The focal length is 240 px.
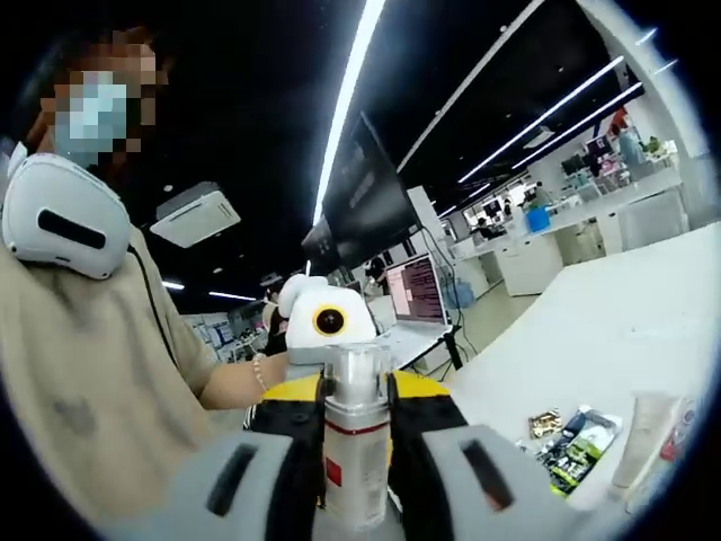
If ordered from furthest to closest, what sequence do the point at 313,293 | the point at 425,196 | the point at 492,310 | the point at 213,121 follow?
the point at 425,196, the point at 492,310, the point at 213,121, the point at 313,293

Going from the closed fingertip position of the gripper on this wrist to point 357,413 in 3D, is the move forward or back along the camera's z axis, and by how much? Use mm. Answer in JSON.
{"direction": "back", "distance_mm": 39}

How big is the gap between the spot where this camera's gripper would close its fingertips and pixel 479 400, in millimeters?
484

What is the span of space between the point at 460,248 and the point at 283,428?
3866mm

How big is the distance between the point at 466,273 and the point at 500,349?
10.128ft

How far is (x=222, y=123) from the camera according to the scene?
1.507 m

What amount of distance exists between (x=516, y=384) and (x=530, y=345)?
6.81 inches

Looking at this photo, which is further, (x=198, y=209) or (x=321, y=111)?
(x=198, y=209)

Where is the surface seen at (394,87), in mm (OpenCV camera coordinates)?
(380, -1886, 1887)

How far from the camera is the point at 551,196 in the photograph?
11.989 ft

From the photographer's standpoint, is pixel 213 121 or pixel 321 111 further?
pixel 321 111

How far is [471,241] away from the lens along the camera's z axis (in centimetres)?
344.7

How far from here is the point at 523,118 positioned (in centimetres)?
269.1

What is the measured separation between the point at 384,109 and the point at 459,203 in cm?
346.9

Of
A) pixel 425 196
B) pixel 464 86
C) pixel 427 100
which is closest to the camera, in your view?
pixel 464 86

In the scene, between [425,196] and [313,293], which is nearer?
[313,293]

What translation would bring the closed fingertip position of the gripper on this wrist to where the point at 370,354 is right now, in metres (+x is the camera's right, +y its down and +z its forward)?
(-0.006, -0.018, -0.026)

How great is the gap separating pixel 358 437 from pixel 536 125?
5.171 m

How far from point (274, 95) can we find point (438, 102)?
6.285 ft

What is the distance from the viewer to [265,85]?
4.396 feet

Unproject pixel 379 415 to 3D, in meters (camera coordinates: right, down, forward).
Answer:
(0.009, 0.065, 0.091)

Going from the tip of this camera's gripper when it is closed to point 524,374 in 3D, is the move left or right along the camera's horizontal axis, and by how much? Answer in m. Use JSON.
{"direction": "right", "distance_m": 0.388}

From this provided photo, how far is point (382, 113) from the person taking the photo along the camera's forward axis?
2268mm

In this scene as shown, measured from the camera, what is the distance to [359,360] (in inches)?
3.92

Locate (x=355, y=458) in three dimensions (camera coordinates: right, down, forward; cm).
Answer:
(-0.1, 9.2, 8.9)

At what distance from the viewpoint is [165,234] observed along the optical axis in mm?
2093

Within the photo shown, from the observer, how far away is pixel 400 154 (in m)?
3.317
